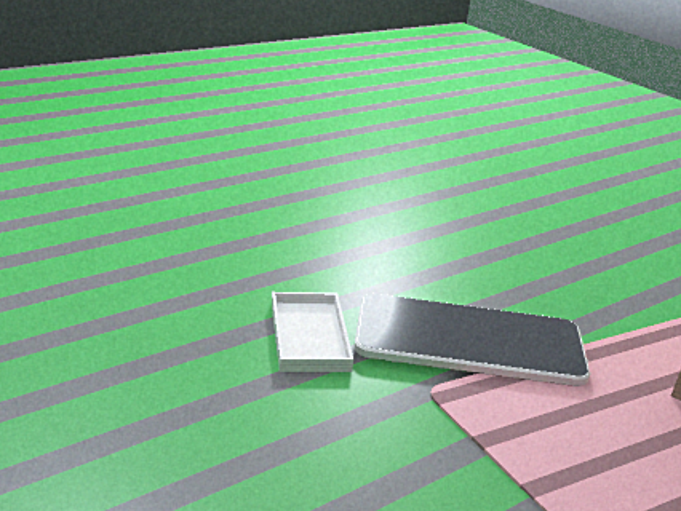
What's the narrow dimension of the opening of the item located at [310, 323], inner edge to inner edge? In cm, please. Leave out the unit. 4.3
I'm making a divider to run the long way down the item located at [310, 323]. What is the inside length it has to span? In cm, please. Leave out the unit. 8.0
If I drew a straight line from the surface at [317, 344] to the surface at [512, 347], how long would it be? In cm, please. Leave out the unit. 13.2
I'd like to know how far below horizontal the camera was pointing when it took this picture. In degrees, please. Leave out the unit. 28
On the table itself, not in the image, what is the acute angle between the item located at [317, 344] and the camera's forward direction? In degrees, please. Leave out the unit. 10
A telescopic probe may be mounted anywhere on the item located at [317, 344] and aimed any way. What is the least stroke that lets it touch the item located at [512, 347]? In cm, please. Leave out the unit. 0.4
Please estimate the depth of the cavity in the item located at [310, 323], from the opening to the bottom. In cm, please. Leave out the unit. 0.8
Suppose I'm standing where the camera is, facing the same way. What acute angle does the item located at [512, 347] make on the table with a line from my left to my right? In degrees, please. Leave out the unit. 5
